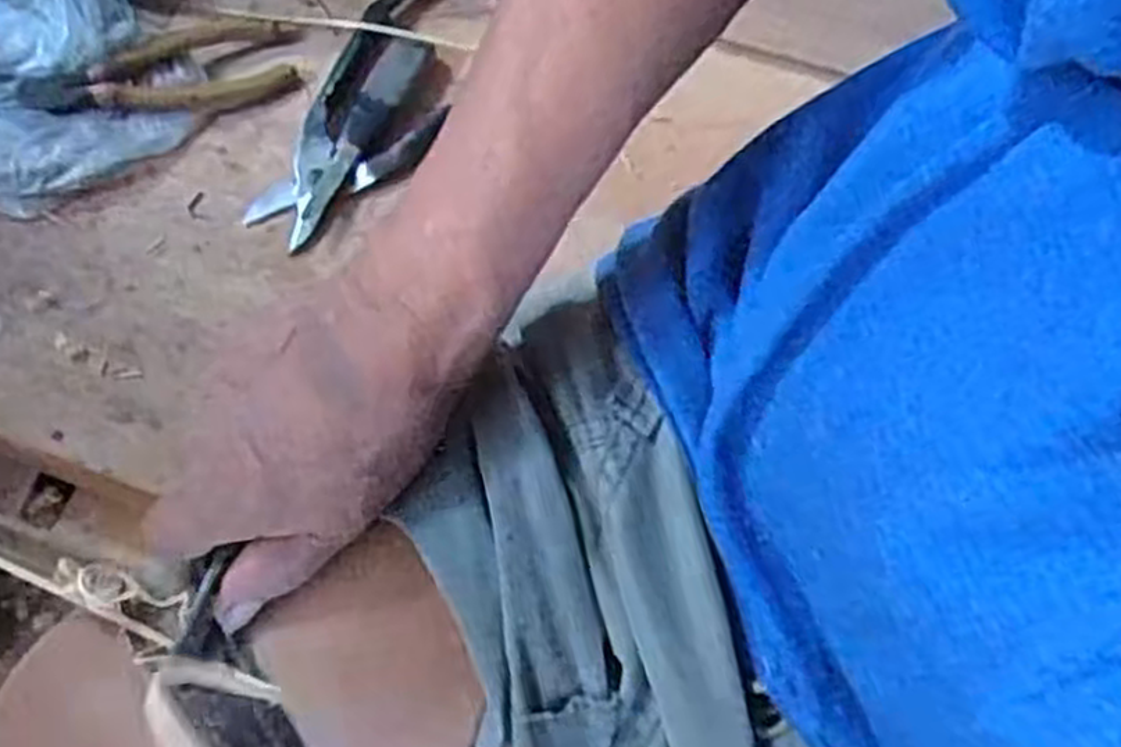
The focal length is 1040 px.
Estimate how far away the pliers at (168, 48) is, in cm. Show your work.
Edges: (17, 87), (295, 67)
Real size parallel to the image plane ≈ 15.8 cm
Apparent size = √((295 - 17)² + (87 - 67)²) = 279 px
Depth = focal length × real size / apparent size = 1040 × 15.8 / 279 = 58.9 cm
